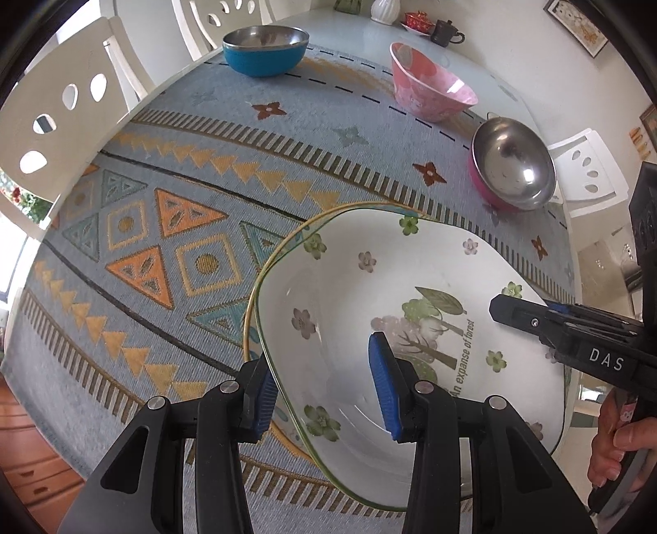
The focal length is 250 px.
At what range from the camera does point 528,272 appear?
0.237 meters

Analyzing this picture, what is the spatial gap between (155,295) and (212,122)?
195mm

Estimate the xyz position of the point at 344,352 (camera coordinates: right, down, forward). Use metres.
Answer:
(0.011, 0.045, 0.138)

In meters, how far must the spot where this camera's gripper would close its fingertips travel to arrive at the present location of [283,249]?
0.054

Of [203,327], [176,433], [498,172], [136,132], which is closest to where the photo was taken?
[176,433]

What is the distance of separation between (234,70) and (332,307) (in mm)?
368

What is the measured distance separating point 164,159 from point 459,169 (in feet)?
1.118

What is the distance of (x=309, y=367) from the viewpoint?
118mm

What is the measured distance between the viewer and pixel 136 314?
0.508ft

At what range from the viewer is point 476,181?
0.235 meters

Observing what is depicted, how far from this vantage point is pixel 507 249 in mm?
240

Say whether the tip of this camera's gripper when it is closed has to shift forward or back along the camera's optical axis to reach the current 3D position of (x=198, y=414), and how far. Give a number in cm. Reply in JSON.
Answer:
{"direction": "back", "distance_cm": 6.9}

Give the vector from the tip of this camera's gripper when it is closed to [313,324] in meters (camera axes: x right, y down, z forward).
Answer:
(-0.006, -0.007, 0.004)

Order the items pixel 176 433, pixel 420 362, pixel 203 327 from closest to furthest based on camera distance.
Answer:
1. pixel 176 433
2. pixel 420 362
3. pixel 203 327

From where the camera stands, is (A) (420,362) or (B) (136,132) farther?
(B) (136,132)

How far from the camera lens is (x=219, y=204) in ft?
0.638

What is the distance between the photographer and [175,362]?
0.496ft

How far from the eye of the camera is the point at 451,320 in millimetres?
161

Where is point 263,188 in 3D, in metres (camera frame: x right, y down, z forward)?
(-0.054, -0.075, 0.206)

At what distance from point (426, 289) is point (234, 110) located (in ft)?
0.905

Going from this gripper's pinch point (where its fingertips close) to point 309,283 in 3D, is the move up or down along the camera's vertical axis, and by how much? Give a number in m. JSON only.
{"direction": "up", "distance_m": 0.029}

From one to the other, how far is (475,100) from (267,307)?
1.233ft

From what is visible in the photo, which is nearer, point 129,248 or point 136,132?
point 129,248

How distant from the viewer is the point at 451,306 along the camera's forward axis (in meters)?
0.168

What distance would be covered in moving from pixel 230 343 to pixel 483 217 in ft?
0.945

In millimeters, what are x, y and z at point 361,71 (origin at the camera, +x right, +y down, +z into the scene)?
(59, -332, 311)

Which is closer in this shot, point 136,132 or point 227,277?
point 227,277
